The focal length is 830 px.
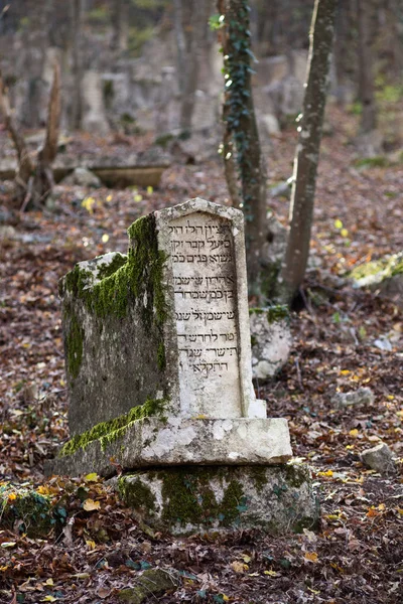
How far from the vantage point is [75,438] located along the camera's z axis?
7.08 metres

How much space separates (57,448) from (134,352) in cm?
244

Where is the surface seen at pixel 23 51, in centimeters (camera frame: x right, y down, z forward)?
(-755, -1064, 3544)

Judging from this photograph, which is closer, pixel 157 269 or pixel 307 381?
pixel 157 269

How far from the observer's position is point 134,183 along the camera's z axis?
17.6 metres

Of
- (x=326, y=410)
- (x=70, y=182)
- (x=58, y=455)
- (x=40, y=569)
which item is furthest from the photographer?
(x=70, y=182)

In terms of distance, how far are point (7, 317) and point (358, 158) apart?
15.3 metres

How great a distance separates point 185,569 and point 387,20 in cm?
3928

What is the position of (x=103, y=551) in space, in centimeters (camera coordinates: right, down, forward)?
(-58, 147, 493)

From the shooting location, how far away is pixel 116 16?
4191 centimetres

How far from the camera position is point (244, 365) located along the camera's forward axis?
5.80m

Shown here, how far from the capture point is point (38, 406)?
8.71 m

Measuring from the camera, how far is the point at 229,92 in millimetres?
11180

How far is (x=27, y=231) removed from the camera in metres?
14.4

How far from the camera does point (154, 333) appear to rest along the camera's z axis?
565 centimetres

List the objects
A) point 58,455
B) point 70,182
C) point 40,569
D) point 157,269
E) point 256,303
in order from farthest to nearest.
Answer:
point 70,182 > point 256,303 > point 58,455 > point 157,269 > point 40,569

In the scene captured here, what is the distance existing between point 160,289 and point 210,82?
2963 centimetres

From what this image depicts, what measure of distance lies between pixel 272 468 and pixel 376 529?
85 centimetres

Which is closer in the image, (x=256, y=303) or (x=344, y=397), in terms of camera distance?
(x=344, y=397)

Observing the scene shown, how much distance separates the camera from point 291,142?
26000 millimetres

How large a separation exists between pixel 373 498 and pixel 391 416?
6.97 ft

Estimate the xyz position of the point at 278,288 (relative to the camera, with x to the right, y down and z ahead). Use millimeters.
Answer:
(1061, -187, 11484)

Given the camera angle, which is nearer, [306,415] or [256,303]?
[306,415]
